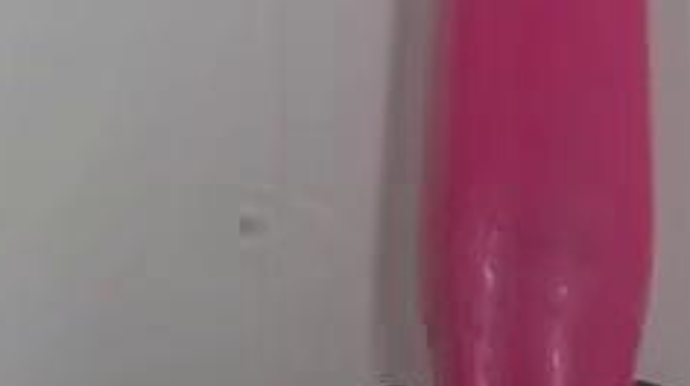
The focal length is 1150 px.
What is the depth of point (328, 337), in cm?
11.2
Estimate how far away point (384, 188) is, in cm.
12.0
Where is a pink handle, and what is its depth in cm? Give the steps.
Location: (539, 214)
Edges: (431, 165), (647, 165)
Size in the image = 647 - 431 = 216 px
Actual size: about 1.9 cm
Distance from the camera = focal length * actual size / size in the image = 1150 * 1.9 / 216 = 10.1 cm
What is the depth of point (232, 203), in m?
0.117
